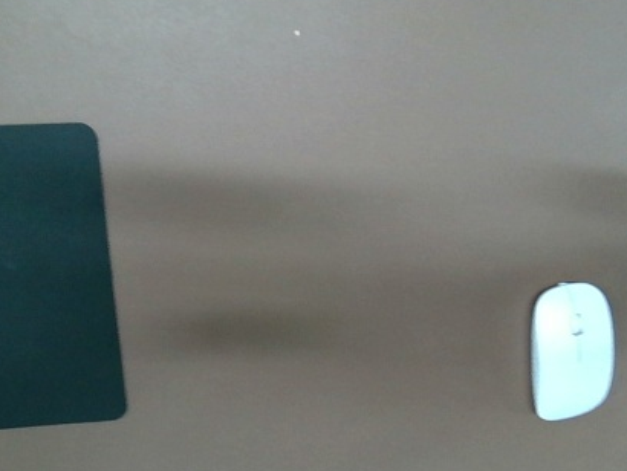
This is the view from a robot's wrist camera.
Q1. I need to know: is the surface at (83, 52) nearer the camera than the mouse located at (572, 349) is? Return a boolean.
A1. True

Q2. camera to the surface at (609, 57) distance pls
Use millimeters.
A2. Roughly 412 mm.

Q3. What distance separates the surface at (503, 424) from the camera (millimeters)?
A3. Roughly 468 mm.

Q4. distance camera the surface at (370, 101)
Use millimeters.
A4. Roughly 387 mm.

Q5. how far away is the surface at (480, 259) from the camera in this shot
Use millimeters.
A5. Roughly 429 mm.

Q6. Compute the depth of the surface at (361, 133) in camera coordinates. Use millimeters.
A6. Roughly 391 mm.

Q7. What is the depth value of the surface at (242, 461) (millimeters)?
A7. Roughly 432 mm.

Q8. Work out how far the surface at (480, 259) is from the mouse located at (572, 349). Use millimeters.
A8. Roughly 97 mm.

